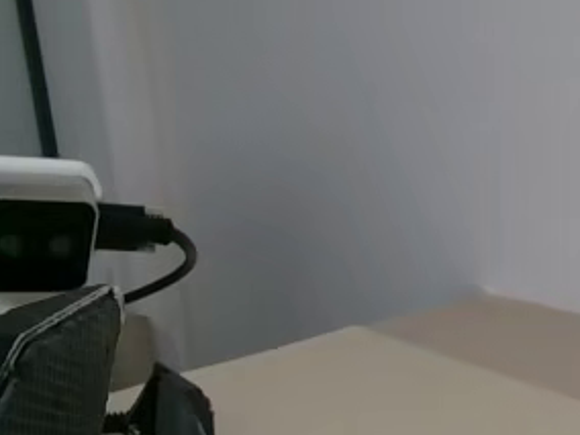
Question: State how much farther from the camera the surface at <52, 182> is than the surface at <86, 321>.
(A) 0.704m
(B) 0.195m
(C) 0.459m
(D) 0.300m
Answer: (B) 0.195m

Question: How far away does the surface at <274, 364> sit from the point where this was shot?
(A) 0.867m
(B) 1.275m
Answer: (A) 0.867m

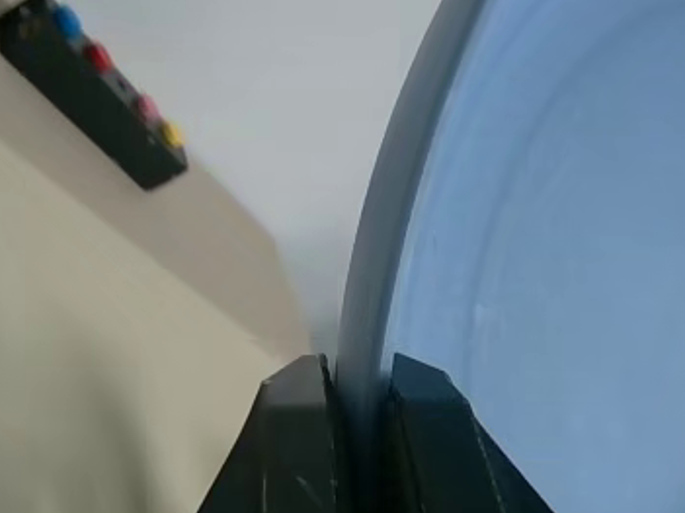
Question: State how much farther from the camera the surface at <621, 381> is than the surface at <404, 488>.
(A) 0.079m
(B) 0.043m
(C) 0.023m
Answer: (A) 0.079m

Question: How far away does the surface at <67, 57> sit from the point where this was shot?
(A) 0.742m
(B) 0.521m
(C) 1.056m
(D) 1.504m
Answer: (B) 0.521m

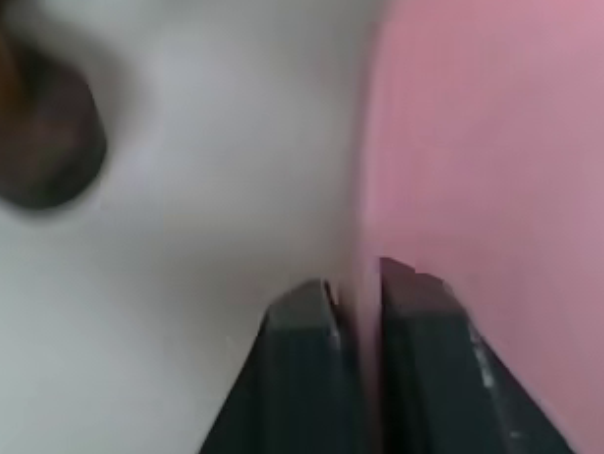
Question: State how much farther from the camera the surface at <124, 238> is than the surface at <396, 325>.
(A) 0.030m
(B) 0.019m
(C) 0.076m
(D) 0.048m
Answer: (C) 0.076m

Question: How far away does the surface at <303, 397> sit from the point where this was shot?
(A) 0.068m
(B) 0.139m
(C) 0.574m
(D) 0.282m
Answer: (A) 0.068m

